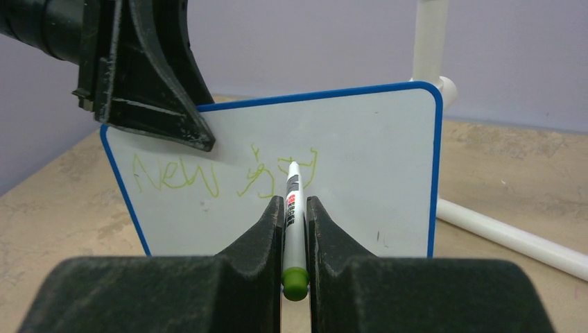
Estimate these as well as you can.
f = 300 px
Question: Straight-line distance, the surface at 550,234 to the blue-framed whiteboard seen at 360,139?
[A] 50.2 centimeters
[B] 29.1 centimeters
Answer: B

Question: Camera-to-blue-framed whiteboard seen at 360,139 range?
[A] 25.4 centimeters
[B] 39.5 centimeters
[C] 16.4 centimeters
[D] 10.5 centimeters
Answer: A

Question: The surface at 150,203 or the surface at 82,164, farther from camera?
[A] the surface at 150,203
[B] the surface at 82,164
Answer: B

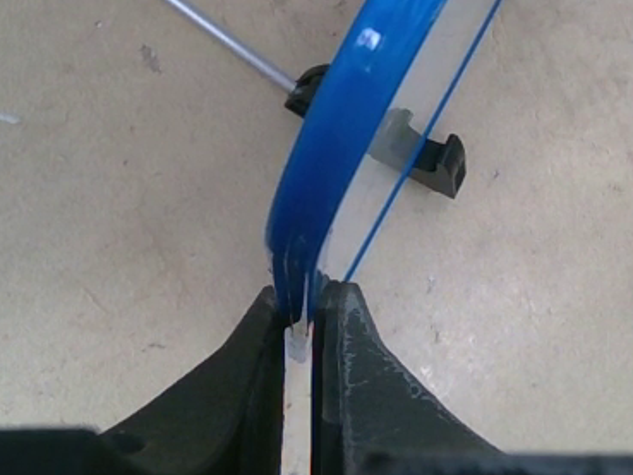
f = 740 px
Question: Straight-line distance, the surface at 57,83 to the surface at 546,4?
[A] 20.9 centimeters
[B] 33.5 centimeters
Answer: A

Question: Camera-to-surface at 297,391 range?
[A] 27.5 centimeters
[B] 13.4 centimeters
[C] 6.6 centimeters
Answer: A

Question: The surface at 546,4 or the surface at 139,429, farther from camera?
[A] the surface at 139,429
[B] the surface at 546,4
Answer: B

